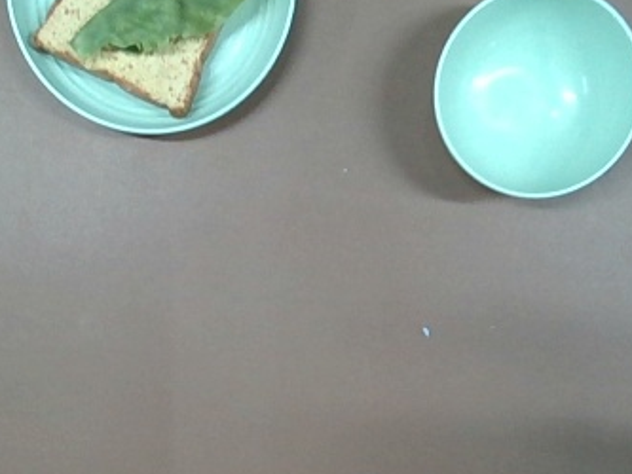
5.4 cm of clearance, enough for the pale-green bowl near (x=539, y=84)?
no

